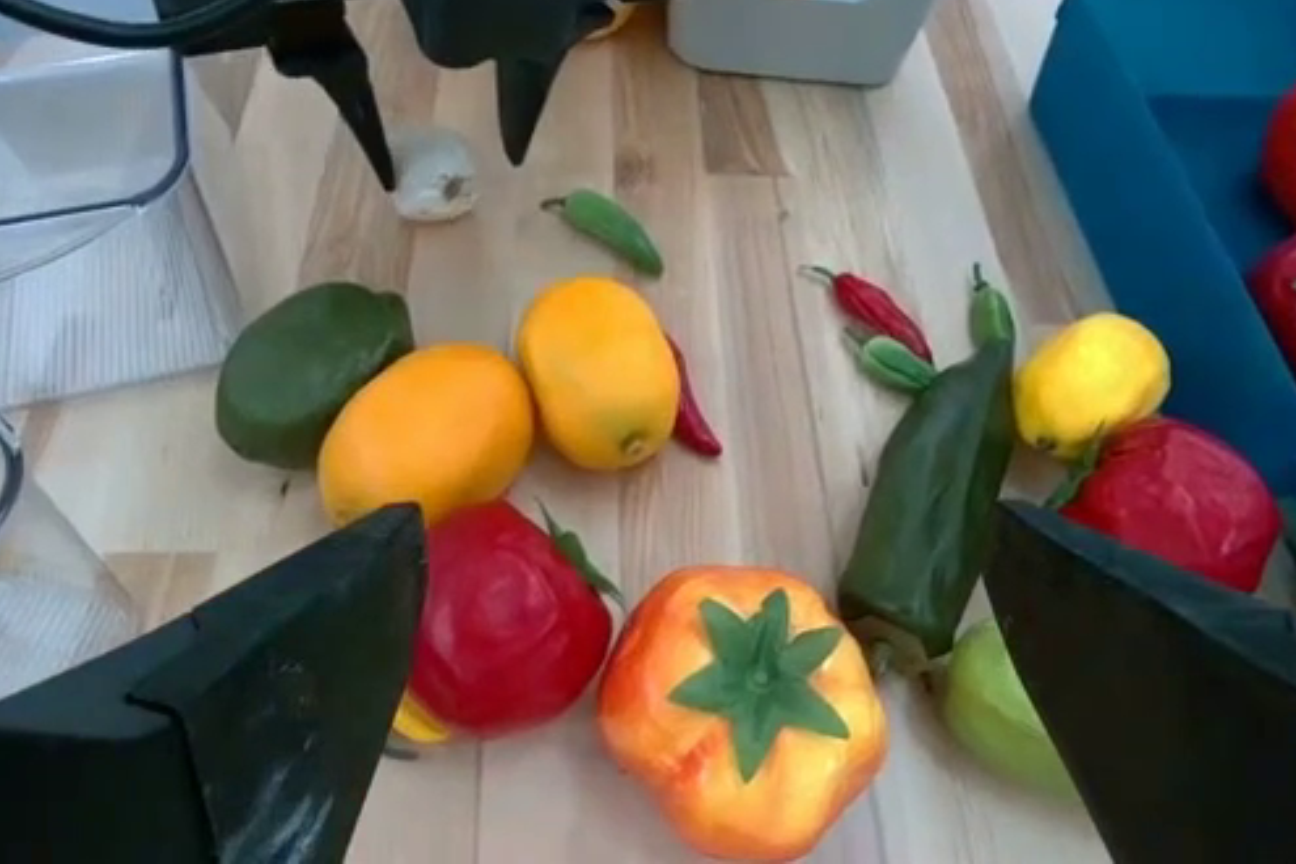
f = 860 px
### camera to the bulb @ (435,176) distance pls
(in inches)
~13.8 in

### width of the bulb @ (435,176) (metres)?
~0.031 m

